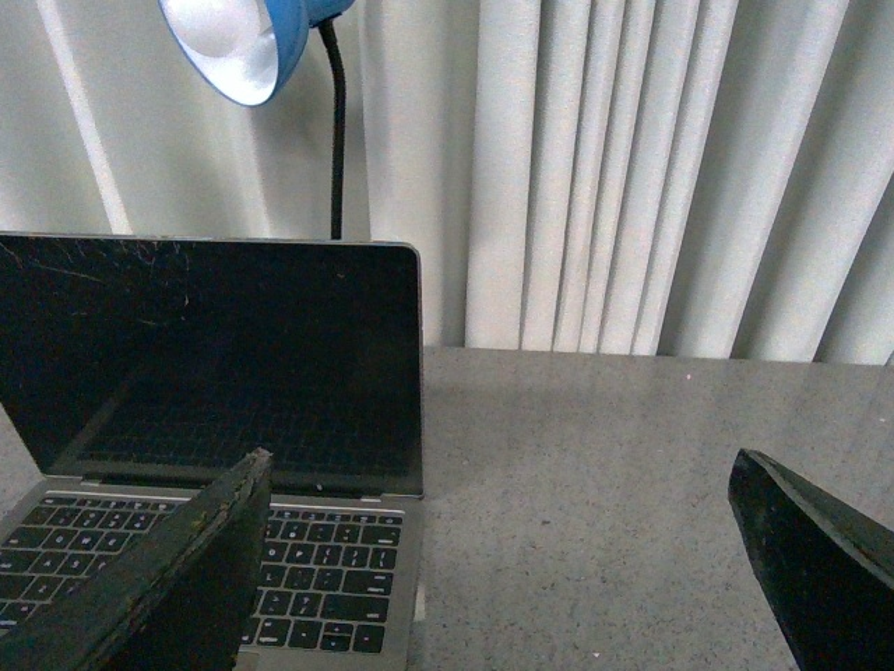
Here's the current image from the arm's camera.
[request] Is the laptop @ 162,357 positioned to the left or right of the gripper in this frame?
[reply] Left.
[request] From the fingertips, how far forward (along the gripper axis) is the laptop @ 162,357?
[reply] 23.1 centimeters.
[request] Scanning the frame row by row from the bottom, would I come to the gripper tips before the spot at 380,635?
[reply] No.
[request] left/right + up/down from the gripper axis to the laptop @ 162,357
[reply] 19.5 centimeters to the left, then 11.9 centimeters down.
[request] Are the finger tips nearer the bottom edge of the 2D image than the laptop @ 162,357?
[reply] Yes.
